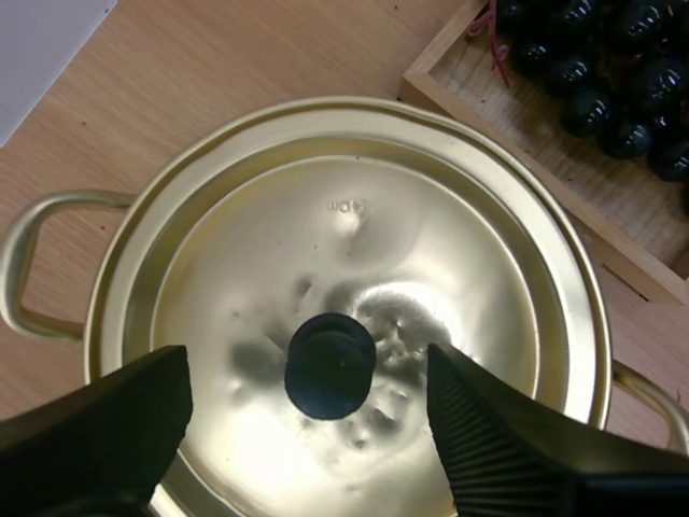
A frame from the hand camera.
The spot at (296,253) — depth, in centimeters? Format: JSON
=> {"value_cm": 14.1}
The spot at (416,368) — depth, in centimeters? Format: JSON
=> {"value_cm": 13.5}
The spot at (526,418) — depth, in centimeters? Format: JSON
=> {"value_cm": 6.9}
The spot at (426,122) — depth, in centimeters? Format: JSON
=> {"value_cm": 13.6}
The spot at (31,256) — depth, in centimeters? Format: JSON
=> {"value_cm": 13.0}
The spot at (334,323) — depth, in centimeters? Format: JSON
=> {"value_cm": 12.5}
